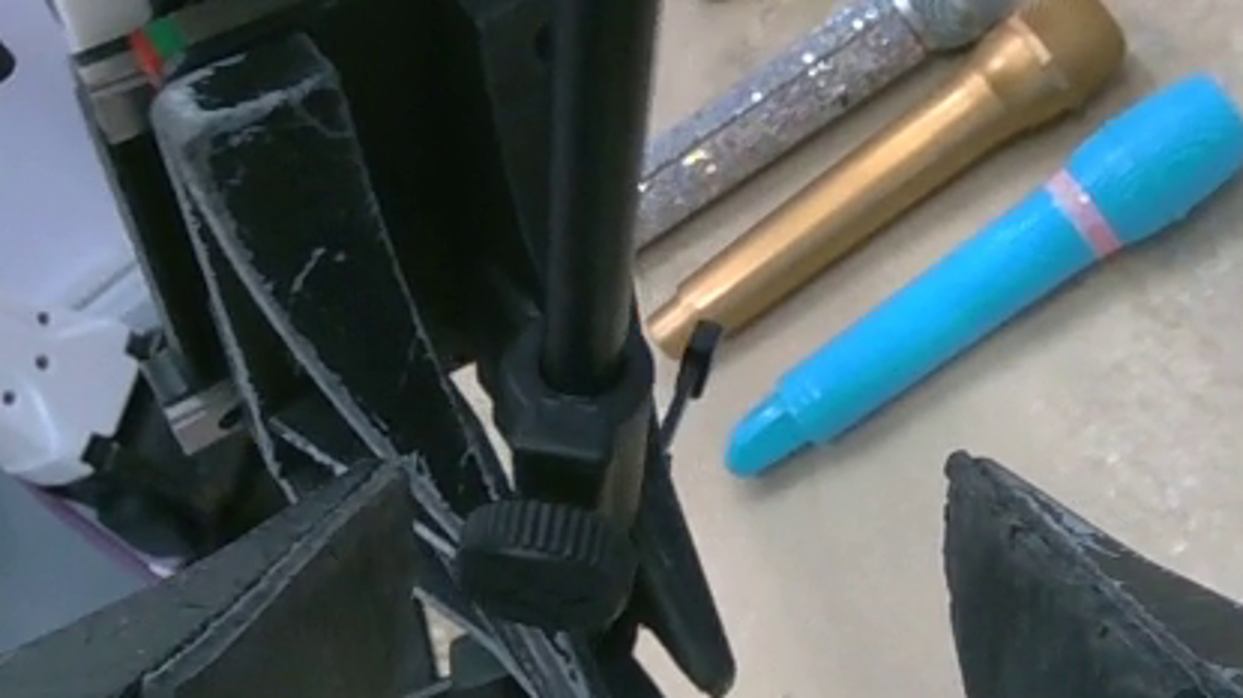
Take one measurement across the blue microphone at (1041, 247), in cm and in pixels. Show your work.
Physical size: about 23.3 cm
Edges: (738, 475), (1231, 105)
Apparent size = sqrt((1231 - 738)^2 + (475 - 105)^2) = 616 px
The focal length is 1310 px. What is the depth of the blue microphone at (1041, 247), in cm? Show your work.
Distance from the camera = focal length * physical size / apparent size = 1310 * 23.3 / 616 = 49.6 cm
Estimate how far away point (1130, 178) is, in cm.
47.2
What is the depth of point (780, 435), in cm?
51.5
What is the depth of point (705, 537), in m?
0.536
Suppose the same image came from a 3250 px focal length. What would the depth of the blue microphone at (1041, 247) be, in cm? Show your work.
Distance from the camera = focal length * physical size / apparent size = 3250 * 23.3 / 616 = 122.9 cm
